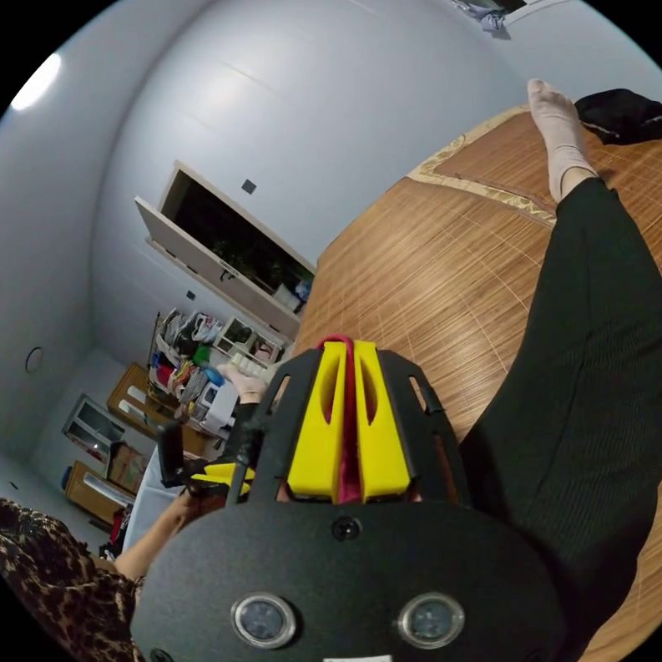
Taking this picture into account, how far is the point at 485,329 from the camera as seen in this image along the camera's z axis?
313 millimetres

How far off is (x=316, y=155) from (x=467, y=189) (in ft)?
6.07

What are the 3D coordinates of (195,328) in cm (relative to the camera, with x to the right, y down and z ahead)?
(-191.5, -6.6, 302.1)

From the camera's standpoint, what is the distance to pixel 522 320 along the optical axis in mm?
264

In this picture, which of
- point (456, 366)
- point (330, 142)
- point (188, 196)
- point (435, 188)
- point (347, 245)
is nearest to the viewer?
point (456, 366)

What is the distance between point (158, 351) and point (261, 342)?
180.6 cm

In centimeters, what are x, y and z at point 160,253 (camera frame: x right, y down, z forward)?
(-228.8, -107.2, 260.6)

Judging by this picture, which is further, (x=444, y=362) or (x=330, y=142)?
(x=330, y=142)

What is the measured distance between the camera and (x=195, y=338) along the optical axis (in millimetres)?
2938

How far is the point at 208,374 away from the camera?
9.594 feet

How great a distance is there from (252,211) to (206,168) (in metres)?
0.73

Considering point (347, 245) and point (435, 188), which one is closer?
point (435, 188)

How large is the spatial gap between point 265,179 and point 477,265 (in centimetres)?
238.5

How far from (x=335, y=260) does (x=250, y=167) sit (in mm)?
1664

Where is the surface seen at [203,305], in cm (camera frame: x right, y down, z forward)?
(-187.1, -39.0, 315.8)

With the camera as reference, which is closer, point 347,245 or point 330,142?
point 347,245

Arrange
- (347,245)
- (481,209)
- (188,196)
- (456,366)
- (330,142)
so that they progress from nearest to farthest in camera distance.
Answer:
1. (456,366)
2. (481,209)
3. (347,245)
4. (330,142)
5. (188,196)

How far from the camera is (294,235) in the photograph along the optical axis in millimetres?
2445

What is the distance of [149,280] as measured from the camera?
2.90 meters

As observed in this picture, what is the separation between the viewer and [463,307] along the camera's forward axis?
0.37 meters

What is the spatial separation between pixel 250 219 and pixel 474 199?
2390 millimetres

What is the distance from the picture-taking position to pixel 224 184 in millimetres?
2101

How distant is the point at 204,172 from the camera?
2007 mm
